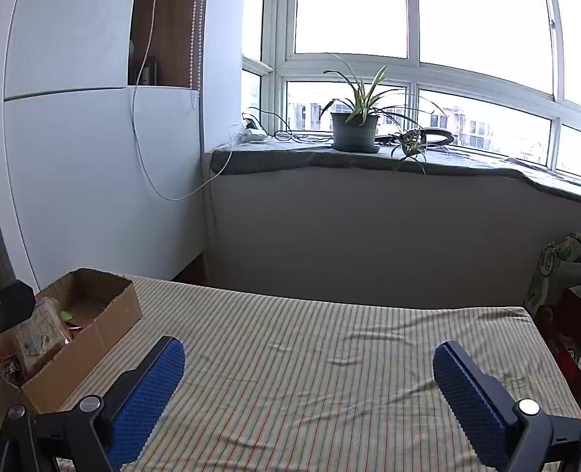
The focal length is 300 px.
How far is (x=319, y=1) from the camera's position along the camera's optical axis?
1.236 m

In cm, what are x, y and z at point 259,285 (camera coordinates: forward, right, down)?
(98.2, -10.2, 16.3)

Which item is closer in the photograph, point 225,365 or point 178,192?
point 225,365

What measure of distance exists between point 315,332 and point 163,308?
0.250 m

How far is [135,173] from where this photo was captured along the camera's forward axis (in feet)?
2.008

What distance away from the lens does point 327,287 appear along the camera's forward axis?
0.914 metres

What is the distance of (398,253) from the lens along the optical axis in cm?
82.1

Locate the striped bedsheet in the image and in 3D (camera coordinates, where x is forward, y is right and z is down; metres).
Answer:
(330, 411), at (0.280, 0.041, 0.186)

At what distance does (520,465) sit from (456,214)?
2.705ft

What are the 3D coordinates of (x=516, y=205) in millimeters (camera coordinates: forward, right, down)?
(685, 641, -100)

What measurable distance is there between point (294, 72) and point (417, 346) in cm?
143.9

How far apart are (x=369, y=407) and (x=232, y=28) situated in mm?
1164

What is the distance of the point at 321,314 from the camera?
0.443 metres

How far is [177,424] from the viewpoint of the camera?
0.256m

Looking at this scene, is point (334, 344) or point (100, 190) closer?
point (334, 344)

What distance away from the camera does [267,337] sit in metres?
0.398

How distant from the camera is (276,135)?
1.248 meters

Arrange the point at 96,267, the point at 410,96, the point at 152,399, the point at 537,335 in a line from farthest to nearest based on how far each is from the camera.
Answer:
1. the point at 410,96
2. the point at 96,267
3. the point at 537,335
4. the point at 152,399
